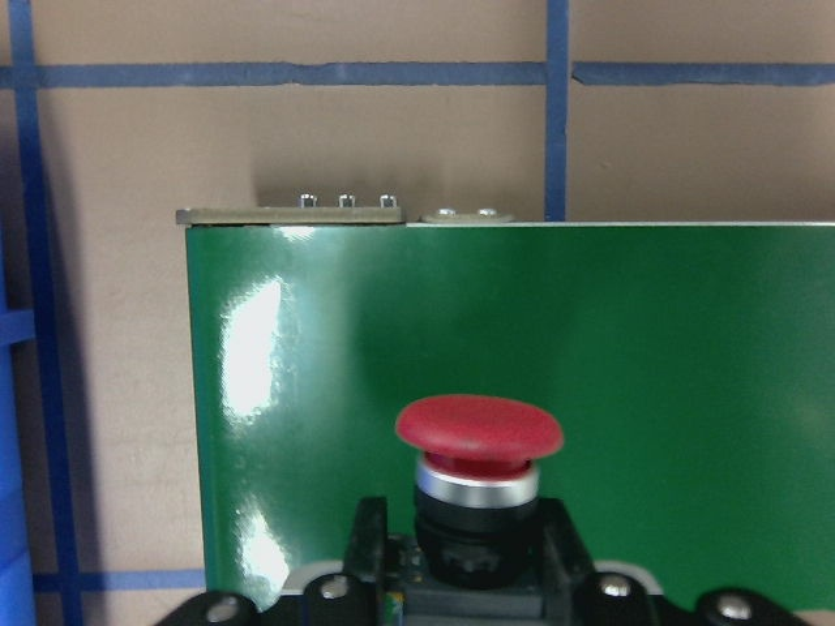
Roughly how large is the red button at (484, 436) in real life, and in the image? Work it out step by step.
True size ~ 3.7 cm
Opposite edges: (396, 428), (561, 444)
Size in pixels = sqrt((561 - 396)**2 + (444 - 428)**2) = 166 px
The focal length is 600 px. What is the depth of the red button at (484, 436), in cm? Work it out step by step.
Distance from the camera = focal length * true size / size in pixels = 600 * 3.7 / 166 = 13.4 cm
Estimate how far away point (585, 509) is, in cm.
22.8
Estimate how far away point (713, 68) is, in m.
0.278
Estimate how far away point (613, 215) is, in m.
0.285
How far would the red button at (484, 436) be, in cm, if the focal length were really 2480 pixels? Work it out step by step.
Distance from the camera = focal length * true size / size in pixels = 2480 * 3.7 / 166 = 55.3 cm
